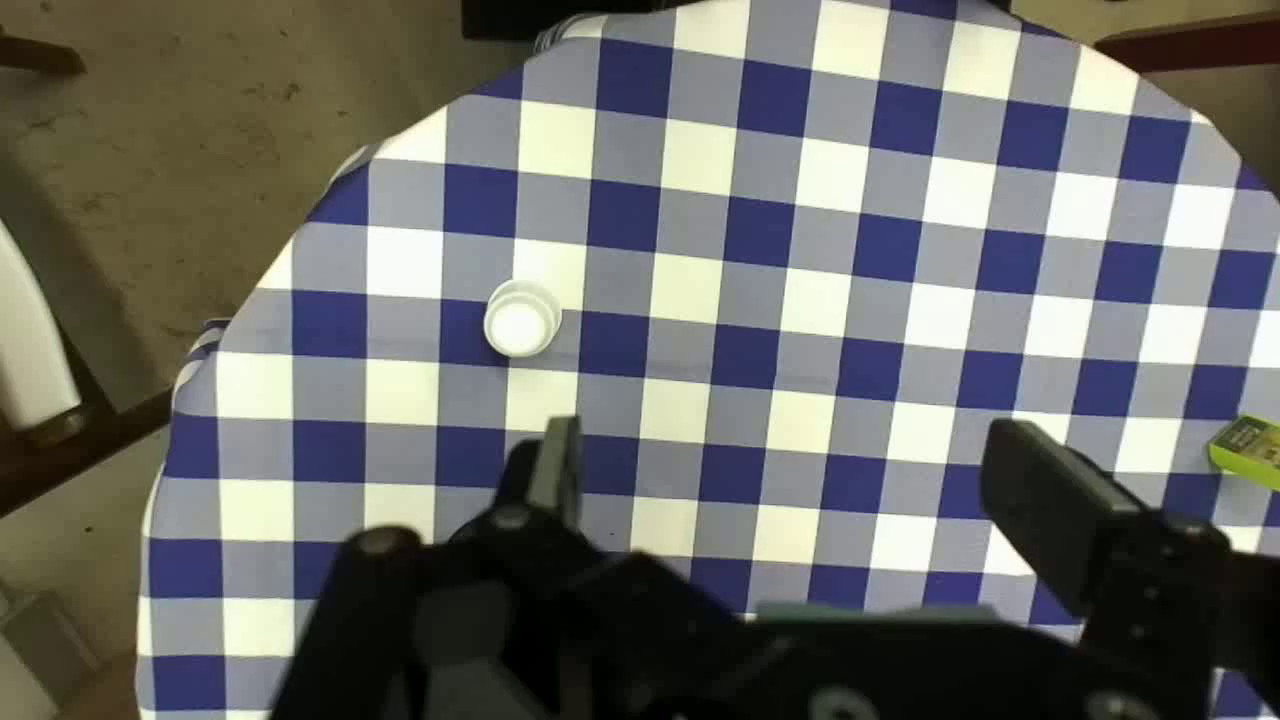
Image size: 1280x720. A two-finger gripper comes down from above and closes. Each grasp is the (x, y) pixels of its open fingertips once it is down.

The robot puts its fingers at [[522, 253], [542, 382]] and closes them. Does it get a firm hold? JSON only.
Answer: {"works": true}

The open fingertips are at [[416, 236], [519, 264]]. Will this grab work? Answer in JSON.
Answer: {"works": false, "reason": "misses"}

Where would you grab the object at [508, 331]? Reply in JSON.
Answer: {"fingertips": [[470, 304], [569, 335]]}

